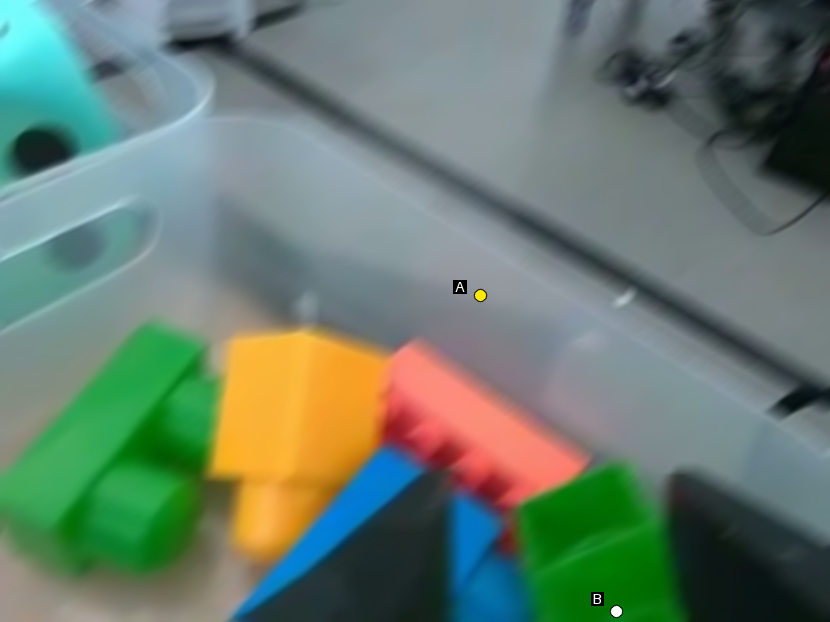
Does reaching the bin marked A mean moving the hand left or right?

left

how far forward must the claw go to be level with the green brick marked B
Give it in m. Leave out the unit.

0.015

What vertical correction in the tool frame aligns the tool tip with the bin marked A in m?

up 0.011

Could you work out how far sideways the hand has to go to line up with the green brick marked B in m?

right 0.012

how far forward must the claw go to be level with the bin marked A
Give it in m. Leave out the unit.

0.086

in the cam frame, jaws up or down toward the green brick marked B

down

